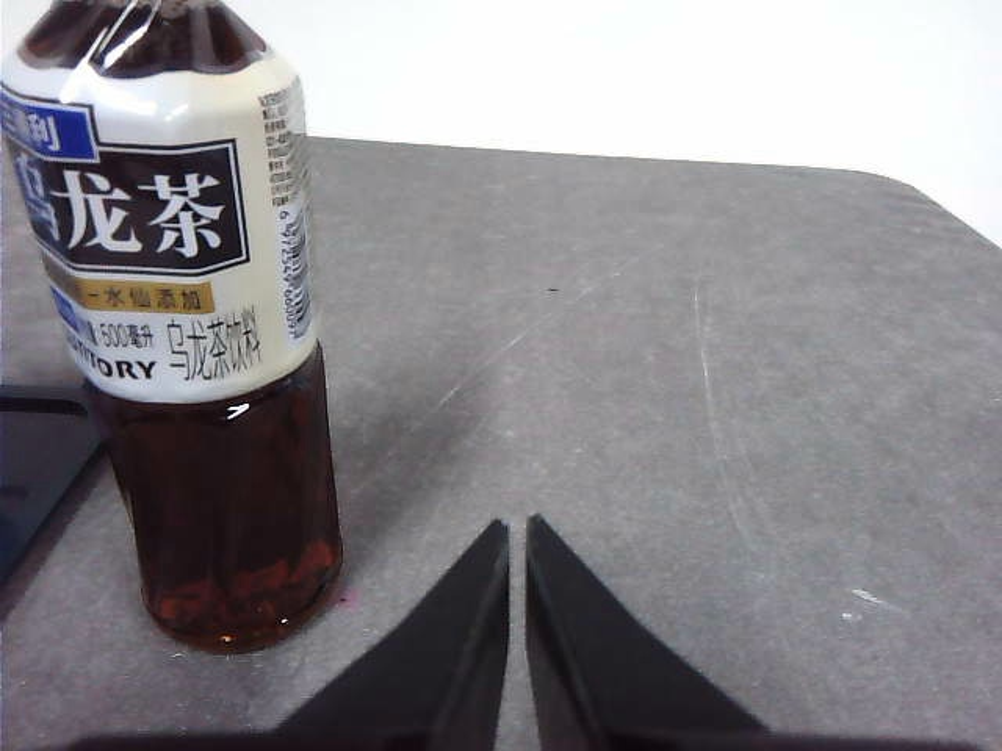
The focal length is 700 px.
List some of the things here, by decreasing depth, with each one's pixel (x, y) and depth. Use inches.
black tray: [49, 437]; 11.6 in
brown tea bottle: [157, 147]; 5.5 in

